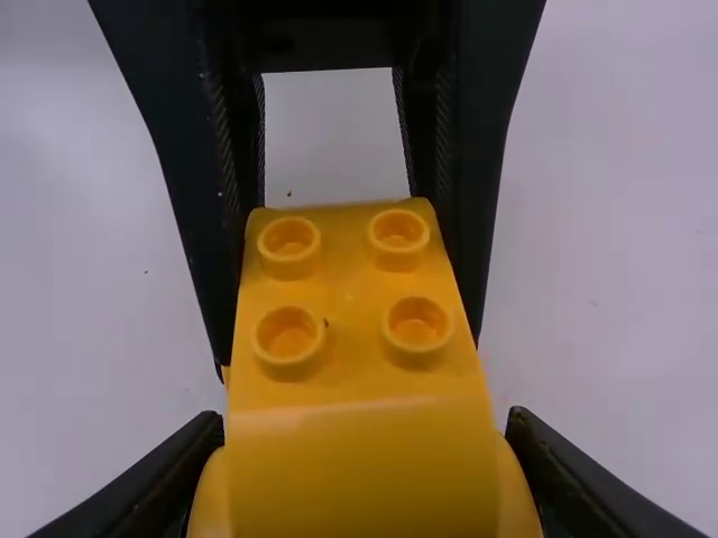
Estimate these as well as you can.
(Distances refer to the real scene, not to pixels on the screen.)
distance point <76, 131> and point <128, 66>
approx 16.3 centimeters
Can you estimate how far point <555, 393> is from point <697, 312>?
Estimated: 5.7 centimeters.
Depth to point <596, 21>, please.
That's 26.7 centimeters.
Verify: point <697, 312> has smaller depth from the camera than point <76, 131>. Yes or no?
Yes.
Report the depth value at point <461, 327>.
6.3 centimeters, roughly.
